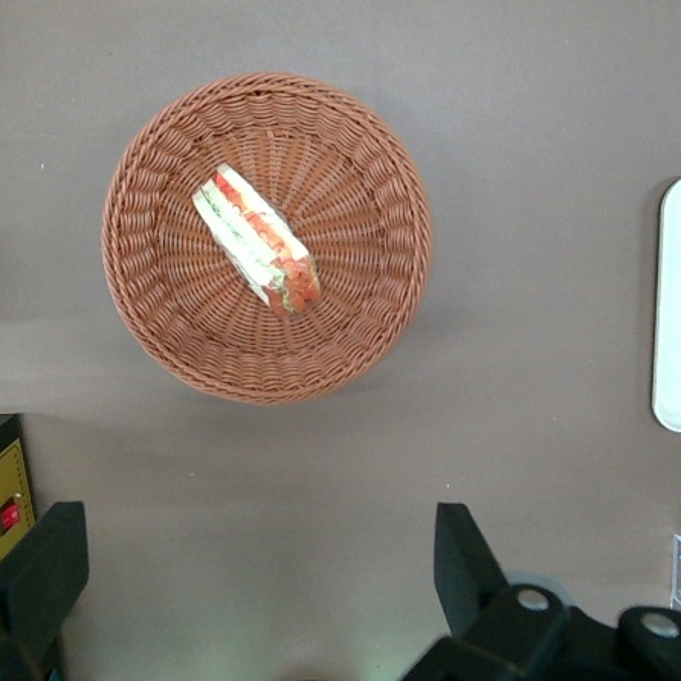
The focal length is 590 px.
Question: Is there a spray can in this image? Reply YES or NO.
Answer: NO

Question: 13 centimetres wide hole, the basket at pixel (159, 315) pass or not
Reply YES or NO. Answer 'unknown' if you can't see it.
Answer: NO

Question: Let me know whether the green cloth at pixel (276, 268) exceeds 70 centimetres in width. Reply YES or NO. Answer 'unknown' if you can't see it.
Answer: unknown

